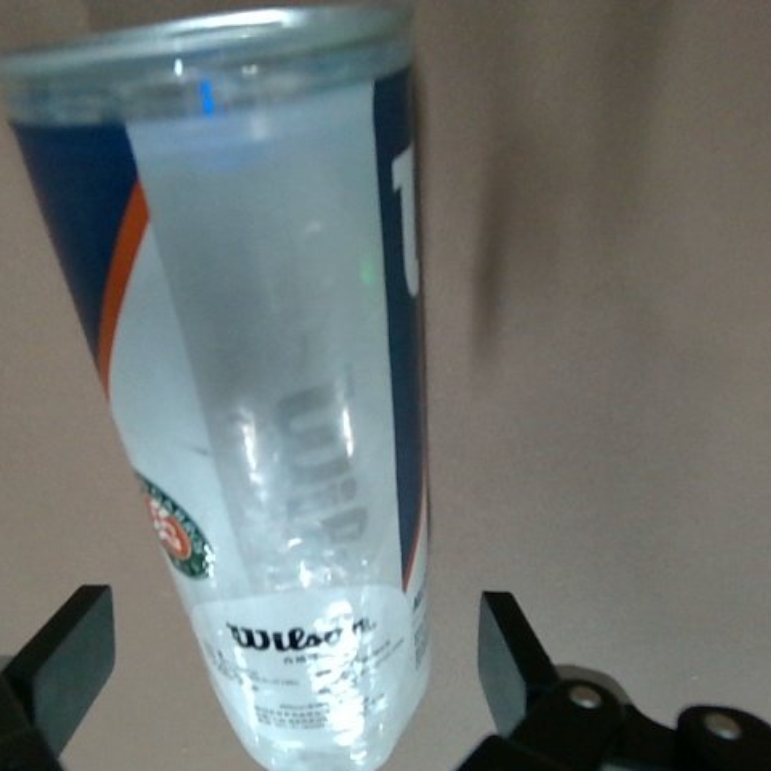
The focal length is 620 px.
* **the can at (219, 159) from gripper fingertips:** 12.2 cm
